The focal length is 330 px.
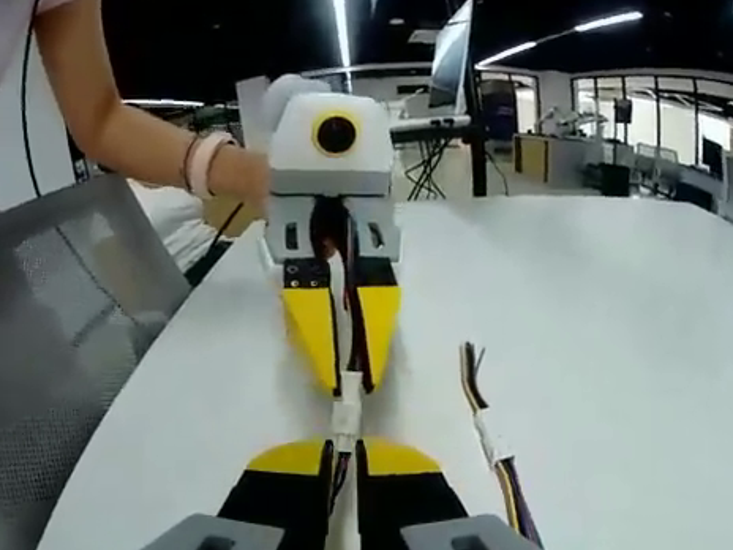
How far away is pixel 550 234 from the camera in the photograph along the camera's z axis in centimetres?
40.7

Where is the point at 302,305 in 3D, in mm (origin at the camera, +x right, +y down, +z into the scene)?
(-28, 14, 145)

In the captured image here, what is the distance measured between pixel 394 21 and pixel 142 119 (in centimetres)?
469.0

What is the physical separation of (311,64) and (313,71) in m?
0.329

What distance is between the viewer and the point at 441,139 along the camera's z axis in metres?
0.597

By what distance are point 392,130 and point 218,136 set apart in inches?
13.91

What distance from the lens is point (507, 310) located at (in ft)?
0.834

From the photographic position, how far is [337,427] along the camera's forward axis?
129 mm

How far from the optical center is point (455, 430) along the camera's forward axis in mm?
156

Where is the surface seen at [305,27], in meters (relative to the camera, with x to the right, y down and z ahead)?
(-0.689, -3.187, 3.363)

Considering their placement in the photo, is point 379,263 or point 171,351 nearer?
point 379,263

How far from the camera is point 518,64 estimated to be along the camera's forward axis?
14.960ft

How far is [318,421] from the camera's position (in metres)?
0.170

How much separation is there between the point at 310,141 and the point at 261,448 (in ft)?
0.572

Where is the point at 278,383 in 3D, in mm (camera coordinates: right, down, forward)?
(-55, 69, 200)

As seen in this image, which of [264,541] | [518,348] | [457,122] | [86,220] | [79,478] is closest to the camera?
[264,541]

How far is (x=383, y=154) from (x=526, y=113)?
20.162 ft

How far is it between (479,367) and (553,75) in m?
6.566

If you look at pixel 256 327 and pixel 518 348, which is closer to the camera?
pixel 518 348

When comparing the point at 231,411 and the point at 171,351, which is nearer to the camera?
the point at 231,411

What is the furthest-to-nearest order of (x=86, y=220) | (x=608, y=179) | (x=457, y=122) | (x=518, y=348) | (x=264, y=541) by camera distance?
(x=608, y=179) > (x=457, y=122) > (x=86, y=220) > (x=518, y=348) > (x=264, y=541)

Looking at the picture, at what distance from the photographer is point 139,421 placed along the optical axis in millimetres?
164

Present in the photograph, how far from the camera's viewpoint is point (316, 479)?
78mm
